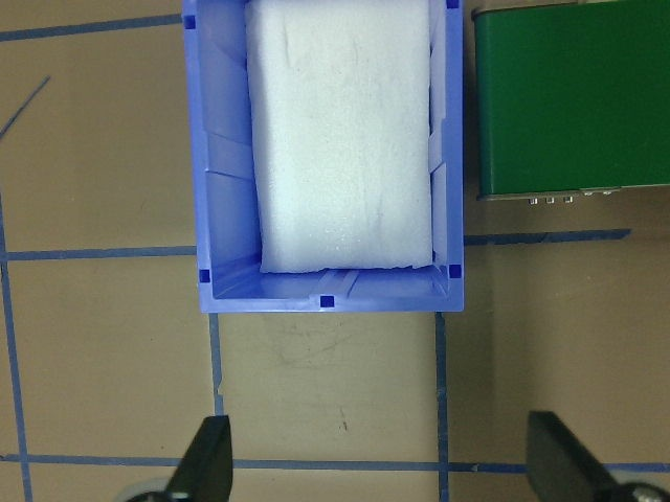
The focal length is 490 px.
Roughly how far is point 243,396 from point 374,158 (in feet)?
0.950

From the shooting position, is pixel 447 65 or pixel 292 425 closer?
pixel 447 65

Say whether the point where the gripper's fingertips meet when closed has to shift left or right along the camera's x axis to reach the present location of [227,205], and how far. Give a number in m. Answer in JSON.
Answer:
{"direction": "left", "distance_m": 0.104}

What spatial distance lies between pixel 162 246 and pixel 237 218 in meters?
0.140

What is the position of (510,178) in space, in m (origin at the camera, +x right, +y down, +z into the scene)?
(0.144, -0.062, 0.405)

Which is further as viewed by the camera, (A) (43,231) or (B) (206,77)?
(A) (43,231)

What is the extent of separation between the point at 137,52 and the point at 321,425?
1.433 ft

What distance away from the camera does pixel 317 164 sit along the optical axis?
459mm

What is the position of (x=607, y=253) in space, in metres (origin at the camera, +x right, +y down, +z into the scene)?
(0.263, 0.001, 0.472)

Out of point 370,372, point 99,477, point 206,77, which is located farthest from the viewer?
point 99,477

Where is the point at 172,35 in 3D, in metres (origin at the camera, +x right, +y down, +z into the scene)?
(-0.170, -0.224, 0.498)

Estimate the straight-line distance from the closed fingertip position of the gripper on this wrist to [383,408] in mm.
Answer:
368

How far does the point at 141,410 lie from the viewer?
0.541 m

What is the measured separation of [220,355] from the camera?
525mm

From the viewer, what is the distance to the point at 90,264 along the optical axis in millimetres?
531

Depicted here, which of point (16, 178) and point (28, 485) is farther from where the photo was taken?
point (28, 485)

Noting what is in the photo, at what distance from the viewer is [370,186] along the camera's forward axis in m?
0.456

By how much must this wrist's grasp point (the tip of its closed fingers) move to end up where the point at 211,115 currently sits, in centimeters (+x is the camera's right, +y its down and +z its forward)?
(-11.1, -16.5, 21.9)

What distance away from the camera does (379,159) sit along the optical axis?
0.453 m

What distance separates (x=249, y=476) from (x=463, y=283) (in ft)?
1.134

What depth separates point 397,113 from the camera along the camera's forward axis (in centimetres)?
44.7

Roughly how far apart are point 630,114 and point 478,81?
0.406 ft

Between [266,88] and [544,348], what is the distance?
375 mm

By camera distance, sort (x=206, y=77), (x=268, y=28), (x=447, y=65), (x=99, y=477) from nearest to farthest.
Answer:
(x=447, y=65)
(x=206, y=77)
(x=268, y=28)
(x=99, y=477)

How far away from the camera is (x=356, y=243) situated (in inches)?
18.17

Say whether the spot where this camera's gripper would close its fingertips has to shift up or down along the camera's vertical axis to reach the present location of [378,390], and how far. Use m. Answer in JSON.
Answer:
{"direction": "down", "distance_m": 0.087}

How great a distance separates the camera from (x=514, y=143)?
0.402 metres
